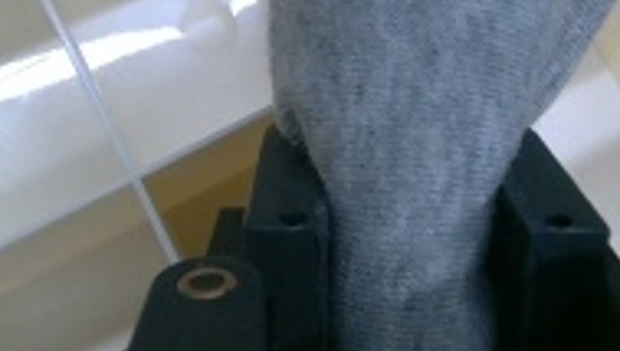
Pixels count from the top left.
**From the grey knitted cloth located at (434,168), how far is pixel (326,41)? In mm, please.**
Going straight from the grey knitted cloth located at (434,168) to pixel (326,41) covers 20mm.

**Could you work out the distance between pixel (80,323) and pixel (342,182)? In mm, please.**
The actual distance between pixel (80,323) and pixel (342,182) is close to 150mm.

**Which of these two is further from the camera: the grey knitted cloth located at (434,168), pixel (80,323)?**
Of the grey knitted cloth located at (434,168) and pixel (80,323), the one with the larger depth is pixel (80,323).

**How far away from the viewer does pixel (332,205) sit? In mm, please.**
The camera sees pixel (332,205) at a depth of 88mm.

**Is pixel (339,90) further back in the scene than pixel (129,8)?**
No.

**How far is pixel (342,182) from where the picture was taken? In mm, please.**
The distance from the camera to pixel (342,182) is 87mm.

